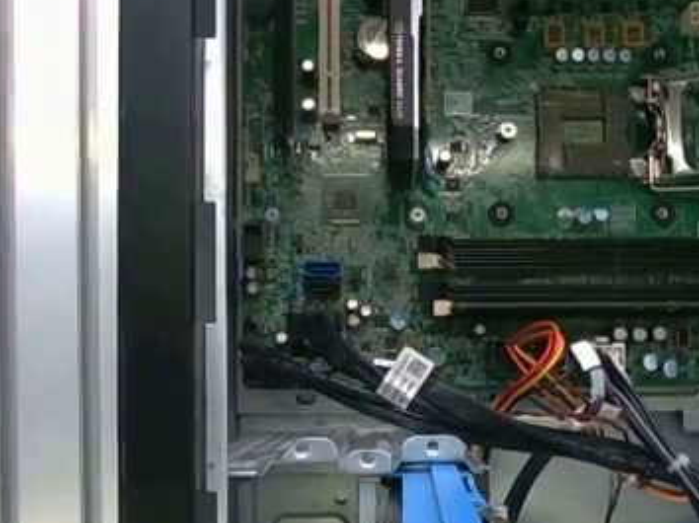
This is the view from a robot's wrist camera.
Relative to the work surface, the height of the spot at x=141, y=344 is 18 cm.
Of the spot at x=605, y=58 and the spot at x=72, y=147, the spot at x=605, y=58 is higher.
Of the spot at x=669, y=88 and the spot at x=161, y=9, the spot at x=161, y=9 is higher.
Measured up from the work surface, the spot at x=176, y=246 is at 18 cm.
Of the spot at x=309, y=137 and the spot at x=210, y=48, the spot at x=309, y=137 is lower.
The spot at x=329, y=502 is 0 cm above the work surface.
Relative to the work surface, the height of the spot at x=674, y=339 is 2 cm.
